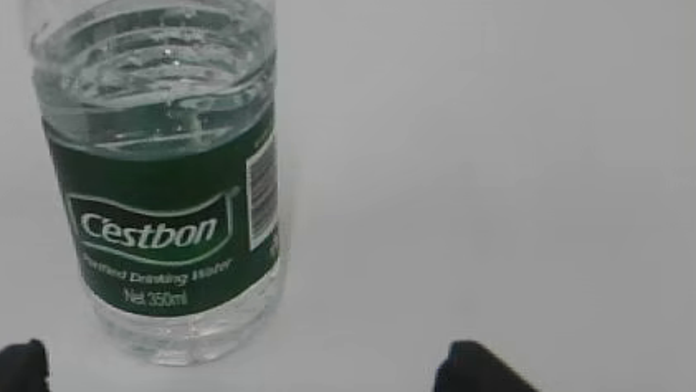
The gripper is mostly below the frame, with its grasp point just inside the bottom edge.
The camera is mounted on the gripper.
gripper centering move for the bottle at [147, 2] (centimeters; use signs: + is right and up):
(-1.7, 4.0)
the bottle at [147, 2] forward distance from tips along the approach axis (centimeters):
8.3
